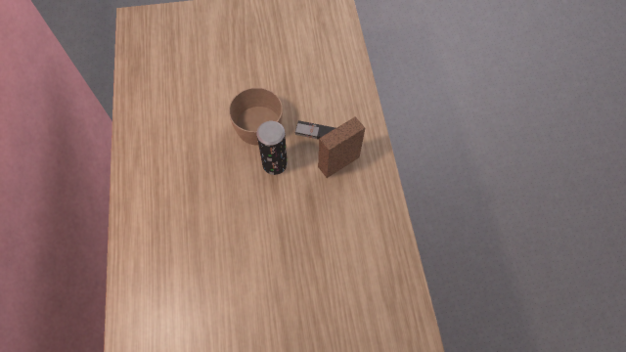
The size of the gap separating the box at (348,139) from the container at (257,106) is 11.0 cm.
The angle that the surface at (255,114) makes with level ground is 0°.
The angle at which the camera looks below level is 64°.
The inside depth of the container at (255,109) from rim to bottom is 6.0 cm.
